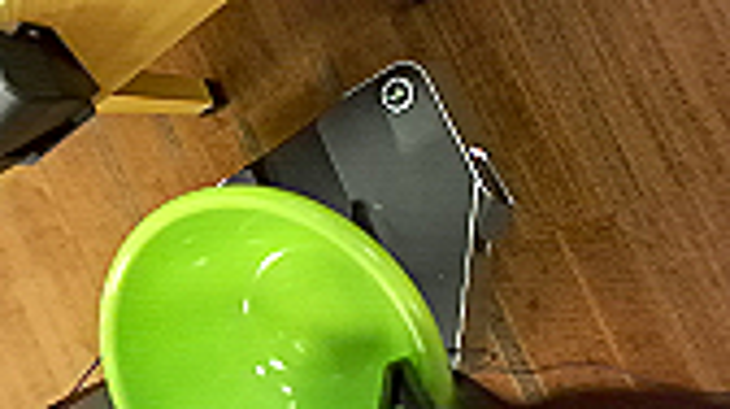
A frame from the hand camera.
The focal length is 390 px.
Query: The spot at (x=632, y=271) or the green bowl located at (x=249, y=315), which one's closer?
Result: The green bowl located at (x=249, y=315)
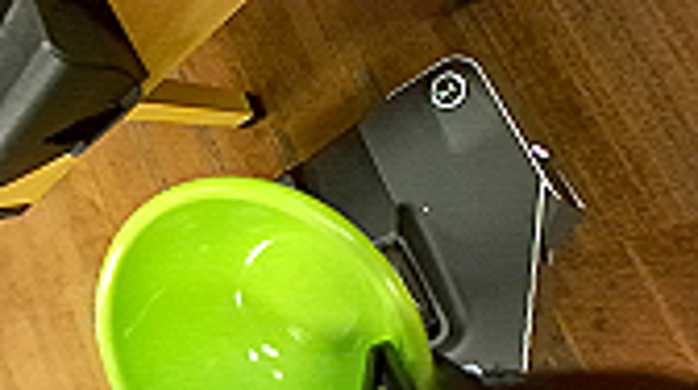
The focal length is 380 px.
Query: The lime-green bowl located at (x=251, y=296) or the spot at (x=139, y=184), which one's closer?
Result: The lime-green bowl located at (x=251, y=296)
